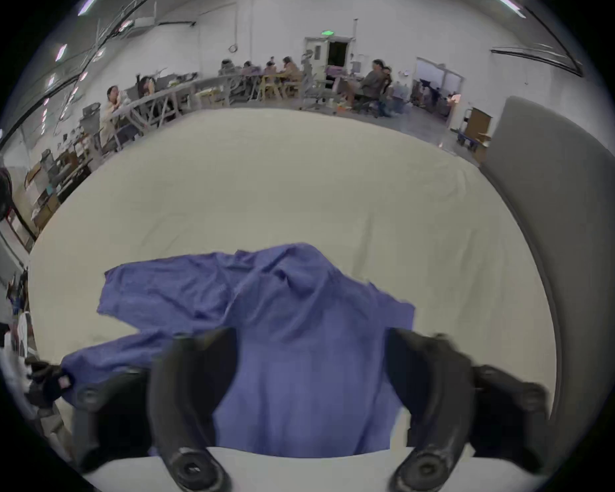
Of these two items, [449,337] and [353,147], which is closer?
[449,337]

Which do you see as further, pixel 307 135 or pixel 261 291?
pixel 307 135

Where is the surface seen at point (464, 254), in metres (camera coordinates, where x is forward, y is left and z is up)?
(0.305, -0.329, -0.018)

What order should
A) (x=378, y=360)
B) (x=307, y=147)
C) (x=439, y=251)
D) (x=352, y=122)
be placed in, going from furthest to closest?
(x=352, y=122)
(x=307, y=147)
(x=439, y=251)
(x=378, y=360)

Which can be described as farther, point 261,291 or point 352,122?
point 352,122

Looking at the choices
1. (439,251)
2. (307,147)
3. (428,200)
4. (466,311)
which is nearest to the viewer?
(466,311)

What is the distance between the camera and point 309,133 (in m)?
0.640

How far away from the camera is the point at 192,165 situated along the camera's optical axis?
1.458 feet

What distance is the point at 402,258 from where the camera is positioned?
287 mm

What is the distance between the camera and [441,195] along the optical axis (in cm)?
44.1

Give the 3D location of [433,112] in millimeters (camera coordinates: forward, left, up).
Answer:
(4437, -4316, 4616)

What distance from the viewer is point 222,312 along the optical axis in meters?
0.209

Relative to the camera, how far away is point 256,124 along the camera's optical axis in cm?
71.1

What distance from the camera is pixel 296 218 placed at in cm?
32.5

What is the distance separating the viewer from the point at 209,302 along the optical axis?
0.694ft

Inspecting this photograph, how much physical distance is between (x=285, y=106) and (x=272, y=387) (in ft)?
14.317

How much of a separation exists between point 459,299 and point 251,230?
37.1 centimetres

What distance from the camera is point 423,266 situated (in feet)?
0.917

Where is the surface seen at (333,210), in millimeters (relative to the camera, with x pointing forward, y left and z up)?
(348, -48, 67)

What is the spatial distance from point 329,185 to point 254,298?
0.294 meters

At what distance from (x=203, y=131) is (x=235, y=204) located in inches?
24.86

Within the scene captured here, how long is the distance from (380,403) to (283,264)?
8.27 inches

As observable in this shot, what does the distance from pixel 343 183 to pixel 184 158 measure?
50.2 centimetres
